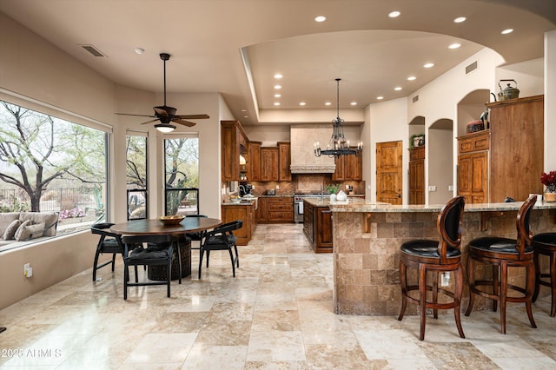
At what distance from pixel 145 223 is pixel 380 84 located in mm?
5647

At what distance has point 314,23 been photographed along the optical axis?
134 inches

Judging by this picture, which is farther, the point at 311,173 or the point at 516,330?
the point at 311,173

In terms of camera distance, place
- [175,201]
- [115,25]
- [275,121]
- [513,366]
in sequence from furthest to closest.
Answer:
[275,121], [175,201], [115,25], [513,366]

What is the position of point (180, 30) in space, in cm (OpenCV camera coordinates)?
(-113, -179, 358)

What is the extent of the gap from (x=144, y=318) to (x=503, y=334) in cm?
315

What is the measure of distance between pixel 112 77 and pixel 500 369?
6106 mm

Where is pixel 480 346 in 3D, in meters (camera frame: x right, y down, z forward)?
(1.55, 1.24, 2.36)

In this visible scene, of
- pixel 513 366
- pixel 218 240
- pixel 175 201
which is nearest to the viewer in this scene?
pixel 513 366

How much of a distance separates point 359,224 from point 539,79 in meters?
3.81

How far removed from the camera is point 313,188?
10.1 metres

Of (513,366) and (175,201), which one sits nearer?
(513,366)

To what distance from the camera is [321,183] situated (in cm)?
1010

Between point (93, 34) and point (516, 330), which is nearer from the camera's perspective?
point (516, 330)

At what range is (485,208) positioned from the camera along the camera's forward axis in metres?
2.81

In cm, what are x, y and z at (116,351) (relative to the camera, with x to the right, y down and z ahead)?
(-123, 127, 235)

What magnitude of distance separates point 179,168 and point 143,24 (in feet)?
10.3

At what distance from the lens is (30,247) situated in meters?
3.60

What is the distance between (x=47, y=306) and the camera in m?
3.26

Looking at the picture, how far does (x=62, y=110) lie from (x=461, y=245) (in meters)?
5.07

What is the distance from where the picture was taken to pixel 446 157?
692 cm

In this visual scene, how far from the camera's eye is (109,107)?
5273mm

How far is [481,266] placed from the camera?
3043 millimetres
